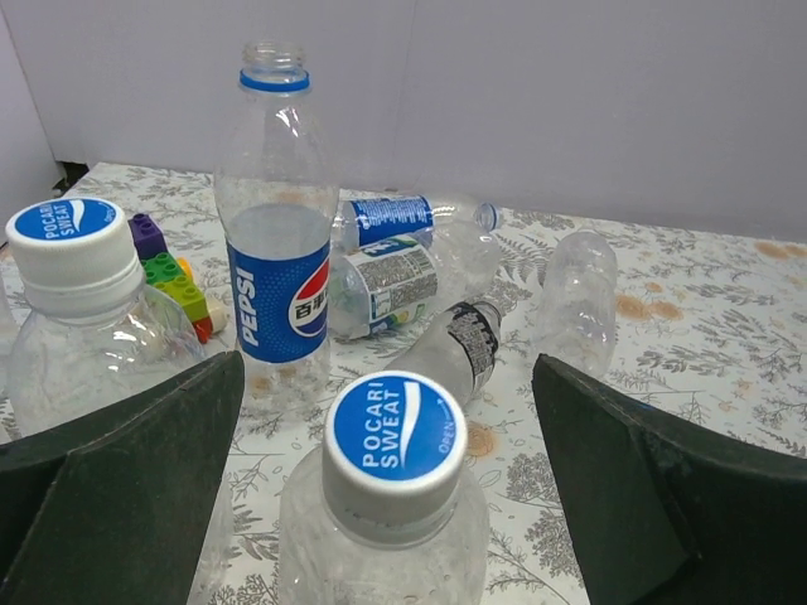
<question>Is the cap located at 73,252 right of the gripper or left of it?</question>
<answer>Left.</answer>
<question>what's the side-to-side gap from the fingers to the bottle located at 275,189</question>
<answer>Left by 2.2 inches.</answer>
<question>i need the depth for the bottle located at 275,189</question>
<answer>Roughly 9.2 inches.</answer>
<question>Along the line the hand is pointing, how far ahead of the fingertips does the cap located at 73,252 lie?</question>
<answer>Roughly 0.5 inches.</answer>
